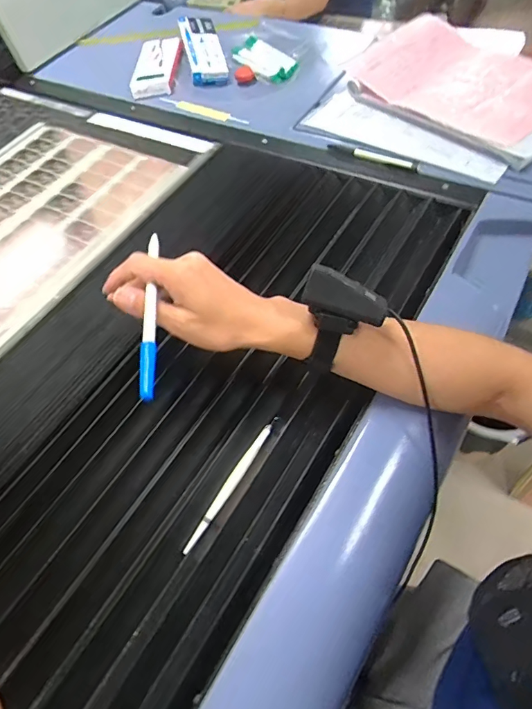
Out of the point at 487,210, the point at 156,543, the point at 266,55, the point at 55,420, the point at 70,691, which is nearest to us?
the point at 70,691

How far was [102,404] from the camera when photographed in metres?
0.47

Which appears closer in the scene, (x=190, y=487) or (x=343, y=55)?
(x=190, y=487)

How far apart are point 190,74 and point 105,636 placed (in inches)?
34.20

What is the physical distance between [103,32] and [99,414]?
93.3 cm

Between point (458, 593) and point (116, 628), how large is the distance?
0.38 metres

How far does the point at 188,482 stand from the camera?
441 millimetres

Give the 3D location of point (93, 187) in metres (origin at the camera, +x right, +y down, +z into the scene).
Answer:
(-0.263, -0.254, 0.685)

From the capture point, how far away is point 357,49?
0.88 metres

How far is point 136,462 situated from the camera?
44.5 centimetres

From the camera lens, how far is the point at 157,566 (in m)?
0.41

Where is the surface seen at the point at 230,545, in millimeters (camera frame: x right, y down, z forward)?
(-32, 172, 405)

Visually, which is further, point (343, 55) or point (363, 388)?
point (343, 55)

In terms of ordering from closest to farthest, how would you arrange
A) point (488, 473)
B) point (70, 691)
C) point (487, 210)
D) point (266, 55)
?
1. point (70, 691)
2. point (487, 210)
3. point (266, 55)
4. point (488, 473)

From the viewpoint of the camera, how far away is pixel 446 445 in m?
0.42

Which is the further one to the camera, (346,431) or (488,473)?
(488,473)

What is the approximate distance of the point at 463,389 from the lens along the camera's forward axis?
1.299ft

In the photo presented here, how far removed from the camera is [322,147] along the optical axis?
64.7 centimetres

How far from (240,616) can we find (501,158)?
0.62 metres

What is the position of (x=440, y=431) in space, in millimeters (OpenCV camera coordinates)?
(161, 71, 415)

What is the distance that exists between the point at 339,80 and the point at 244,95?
0.19m

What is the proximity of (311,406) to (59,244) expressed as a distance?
0.42m

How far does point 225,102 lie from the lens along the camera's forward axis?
2.662 feet
